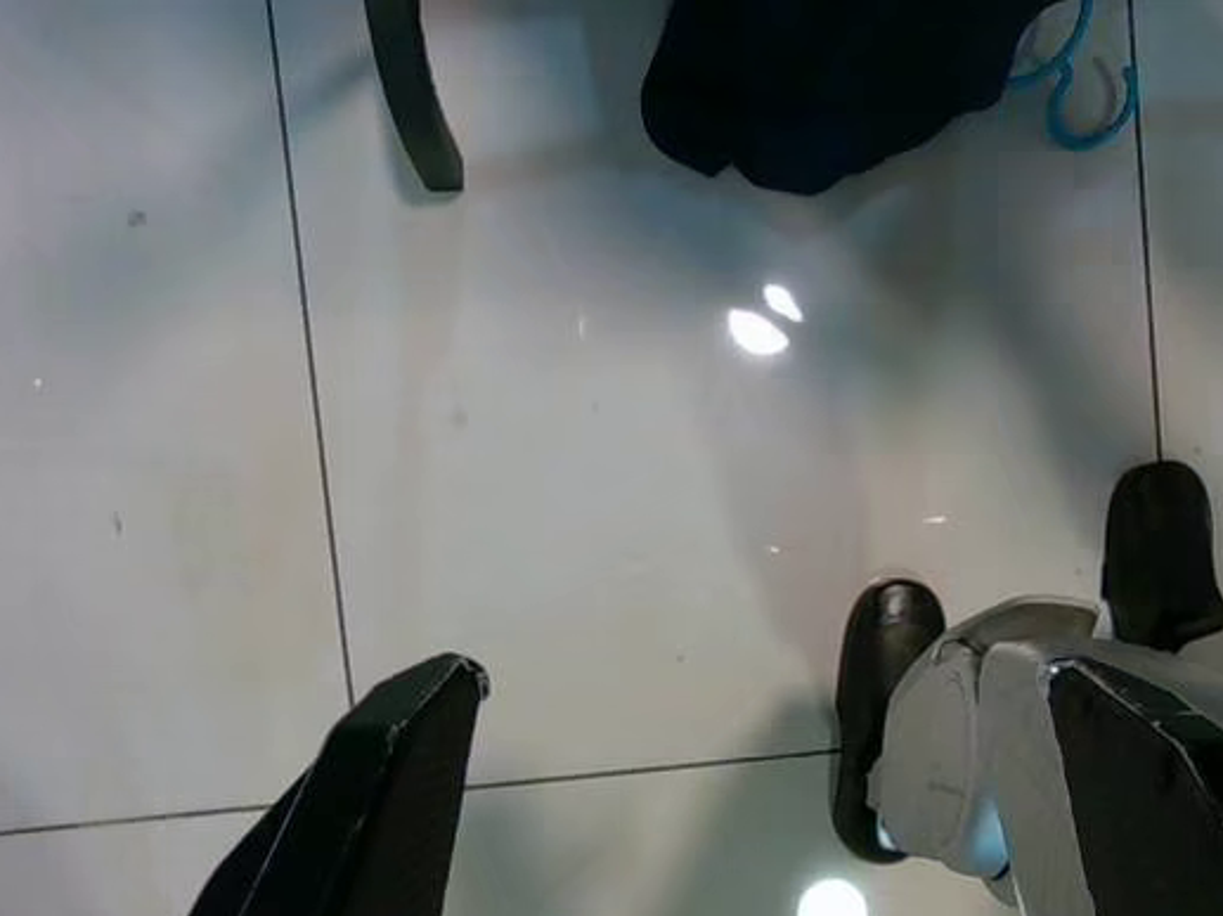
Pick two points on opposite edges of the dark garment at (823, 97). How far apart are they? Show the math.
Actual size ≈ 20.9 cm
Edge pixels: (642, 97), (999, 97)
Size in pixels = 999 − 642 = 357 px
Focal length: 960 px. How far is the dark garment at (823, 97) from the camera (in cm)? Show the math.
Depth = focal length × actual size / size in pixels = 960 × 20.9 / 357 = 56.2 cm
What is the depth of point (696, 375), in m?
0.579
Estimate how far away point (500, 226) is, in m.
0.563
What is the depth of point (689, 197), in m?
0.559
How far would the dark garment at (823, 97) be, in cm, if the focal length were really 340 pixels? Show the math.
Depth = focal length × actual size / size in pixels = 340 × 20.9 / 357 = 19.9 cm
